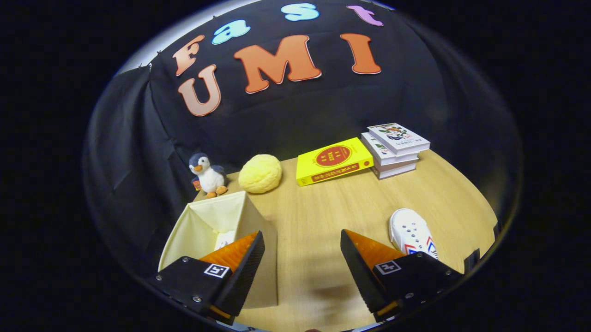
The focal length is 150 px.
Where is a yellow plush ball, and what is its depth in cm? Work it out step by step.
Pixel: (259, 176)
Endpoints: (239, 174), (281, 174)
Size in the image = 281 - 239 = 42 px
True size ≈ 15.0 cm
Distance = focal length × true size / size in the image = 150 × 15.0 / 42 = 53.6 cm
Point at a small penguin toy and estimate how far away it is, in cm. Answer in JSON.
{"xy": [212, 179], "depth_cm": 59.5}
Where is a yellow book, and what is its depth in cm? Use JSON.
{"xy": [341, 158], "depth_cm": 49.0}
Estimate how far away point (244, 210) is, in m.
0.241
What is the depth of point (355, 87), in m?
0.572
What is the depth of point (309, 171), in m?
0.505
